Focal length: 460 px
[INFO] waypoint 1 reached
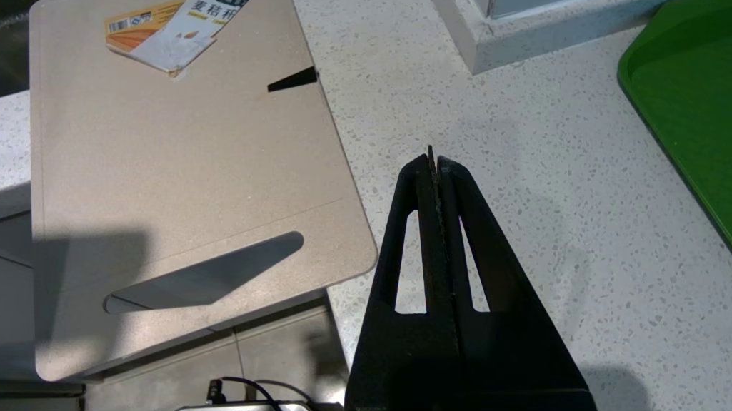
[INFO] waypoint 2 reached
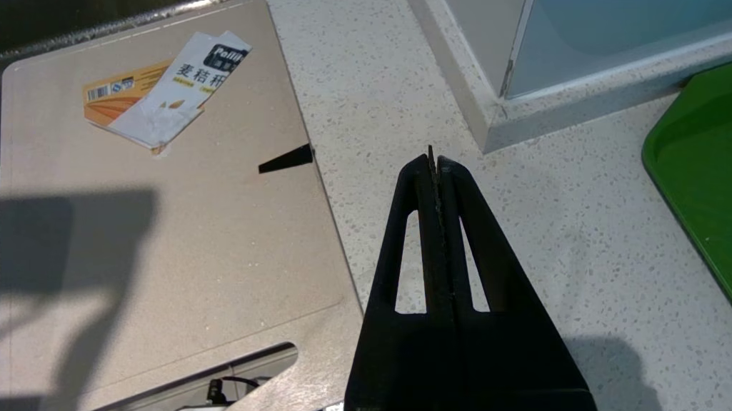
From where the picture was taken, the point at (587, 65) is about thirty-three centimetres away.
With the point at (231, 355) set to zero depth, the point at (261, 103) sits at eight centimetres.
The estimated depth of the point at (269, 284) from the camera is thirty-five centimetres.
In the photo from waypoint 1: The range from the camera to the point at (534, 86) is forty centimetres.
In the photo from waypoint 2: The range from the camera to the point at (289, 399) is thirty-two centimetres.
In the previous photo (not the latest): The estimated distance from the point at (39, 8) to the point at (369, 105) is thirty-six centimetres.
